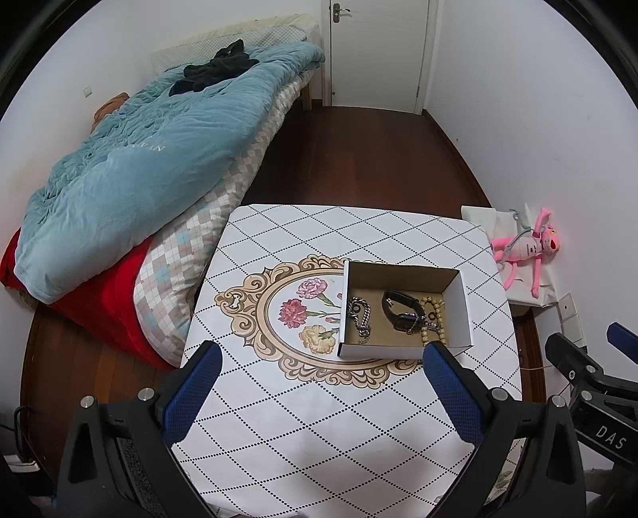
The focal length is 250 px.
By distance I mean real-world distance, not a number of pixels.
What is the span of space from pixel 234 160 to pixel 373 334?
514 millimetres

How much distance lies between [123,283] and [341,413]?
41.4cm

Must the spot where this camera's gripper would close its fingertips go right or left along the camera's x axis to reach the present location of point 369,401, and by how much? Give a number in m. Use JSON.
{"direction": "right", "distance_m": 0.064}

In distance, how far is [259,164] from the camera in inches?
25.92

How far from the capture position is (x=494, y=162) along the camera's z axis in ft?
3.055

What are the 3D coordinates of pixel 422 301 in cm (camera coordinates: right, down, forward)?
(15.8, 4.9, 36.2)

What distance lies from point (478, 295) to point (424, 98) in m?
2.141

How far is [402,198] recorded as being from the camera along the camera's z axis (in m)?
1.144

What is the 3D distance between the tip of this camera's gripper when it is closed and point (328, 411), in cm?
21.5

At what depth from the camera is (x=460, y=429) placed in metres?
0.065

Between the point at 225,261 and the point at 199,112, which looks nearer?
the point at 225,261

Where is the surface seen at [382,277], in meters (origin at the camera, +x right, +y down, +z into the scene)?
(0.090, 0.011, 0.352)

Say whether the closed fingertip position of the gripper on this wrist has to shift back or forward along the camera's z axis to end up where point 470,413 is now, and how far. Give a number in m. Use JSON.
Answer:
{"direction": "back", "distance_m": 0.069}

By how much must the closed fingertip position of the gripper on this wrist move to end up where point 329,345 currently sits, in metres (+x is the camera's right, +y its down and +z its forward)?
(0.012, 0.071, 0.204)

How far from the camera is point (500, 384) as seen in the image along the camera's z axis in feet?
0.922

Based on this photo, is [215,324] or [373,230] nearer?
[215,324]

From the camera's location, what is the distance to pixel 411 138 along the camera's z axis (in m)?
1.516

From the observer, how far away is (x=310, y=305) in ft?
1.211

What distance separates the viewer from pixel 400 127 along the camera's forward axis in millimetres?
1626

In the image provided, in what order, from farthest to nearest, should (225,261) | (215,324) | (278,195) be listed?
(278,195) > (225,261) > (215,324)

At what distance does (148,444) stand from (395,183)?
1353 mm

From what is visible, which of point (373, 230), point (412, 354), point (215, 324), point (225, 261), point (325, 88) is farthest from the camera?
point (325, 88)

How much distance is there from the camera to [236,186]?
21.55 inches

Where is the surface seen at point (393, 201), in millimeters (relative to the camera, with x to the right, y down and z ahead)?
(353, -339, 1130)

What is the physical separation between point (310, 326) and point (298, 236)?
0.571 feet

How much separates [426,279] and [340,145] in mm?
1357

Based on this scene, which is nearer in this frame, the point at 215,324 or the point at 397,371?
the point at 397,371
